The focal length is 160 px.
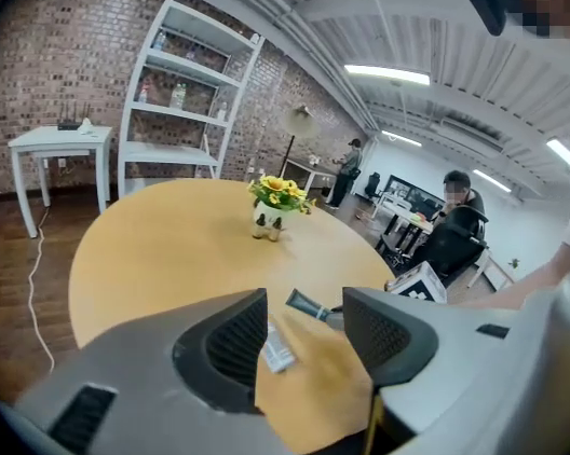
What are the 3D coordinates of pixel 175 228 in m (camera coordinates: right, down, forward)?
(-0.309, 0.008, 0.425)

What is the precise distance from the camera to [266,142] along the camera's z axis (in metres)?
2.59

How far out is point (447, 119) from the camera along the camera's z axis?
1843 mm

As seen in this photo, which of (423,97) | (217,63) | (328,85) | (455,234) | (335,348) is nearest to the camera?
(335,348)

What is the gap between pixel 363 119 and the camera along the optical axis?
12.711 feet

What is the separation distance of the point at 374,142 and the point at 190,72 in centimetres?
529.4

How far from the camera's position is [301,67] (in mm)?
2011

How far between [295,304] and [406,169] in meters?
5.66

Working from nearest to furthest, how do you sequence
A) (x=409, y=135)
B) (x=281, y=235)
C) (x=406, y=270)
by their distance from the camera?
1. (x=281, y=235)
2. (x=406, y=270)
3. (x=409, y=135)

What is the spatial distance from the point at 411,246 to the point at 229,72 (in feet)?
11.43

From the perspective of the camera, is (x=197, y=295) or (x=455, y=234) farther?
(x=455, y=234)

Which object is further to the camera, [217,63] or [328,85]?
[328,85]

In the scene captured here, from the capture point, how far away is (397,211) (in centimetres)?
194.7

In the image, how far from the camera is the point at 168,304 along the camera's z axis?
0.851 ft

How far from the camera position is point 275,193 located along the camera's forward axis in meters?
0.51

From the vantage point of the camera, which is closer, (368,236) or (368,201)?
(368,236)

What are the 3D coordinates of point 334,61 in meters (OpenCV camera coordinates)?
(0.729, -2.667, 1.759)

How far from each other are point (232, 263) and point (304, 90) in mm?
3297

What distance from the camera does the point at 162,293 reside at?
0.27m

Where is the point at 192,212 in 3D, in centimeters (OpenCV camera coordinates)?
(-30.6, -4.2, 51.0)

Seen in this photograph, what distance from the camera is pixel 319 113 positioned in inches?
115.90

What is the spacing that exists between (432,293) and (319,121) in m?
3.84

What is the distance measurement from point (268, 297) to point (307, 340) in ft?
0.39
